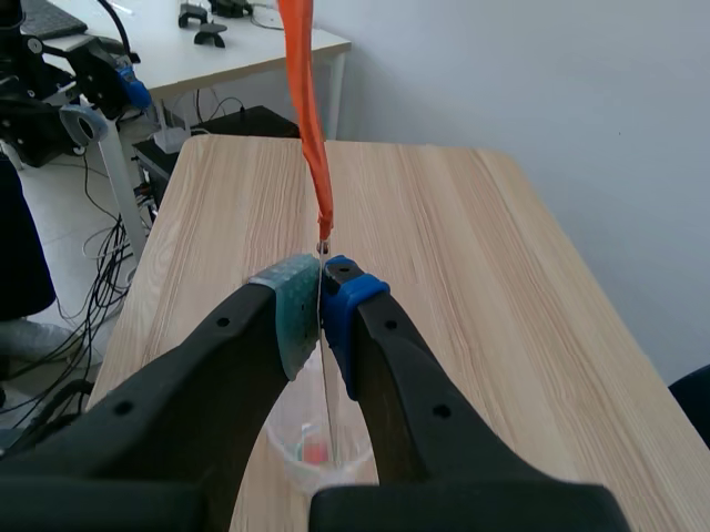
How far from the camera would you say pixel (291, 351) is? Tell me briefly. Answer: Pixel (291, 351) sits about 11.4 centimeters away.
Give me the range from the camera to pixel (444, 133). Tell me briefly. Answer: It's 118.9 centimeters away.
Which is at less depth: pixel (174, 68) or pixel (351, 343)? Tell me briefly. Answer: Pixel (351, 343) is nearer the lens.
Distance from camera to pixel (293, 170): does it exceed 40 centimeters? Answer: yes
